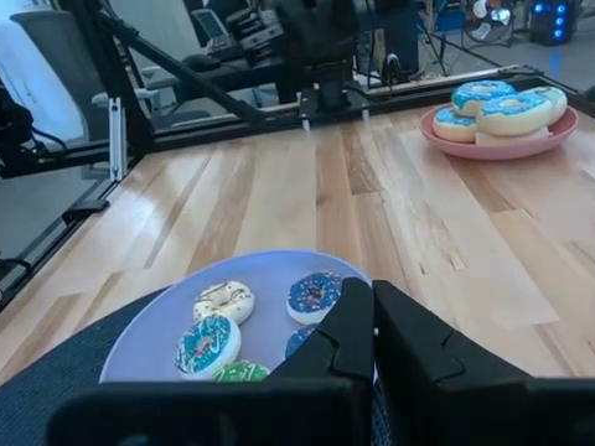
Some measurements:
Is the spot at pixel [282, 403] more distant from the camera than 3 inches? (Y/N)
N

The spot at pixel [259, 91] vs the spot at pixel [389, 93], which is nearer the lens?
the spot at pixel [389, 93]

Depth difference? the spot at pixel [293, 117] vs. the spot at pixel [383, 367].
approx. 25.1 inches

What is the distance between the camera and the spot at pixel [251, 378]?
approx. 9.8 inches

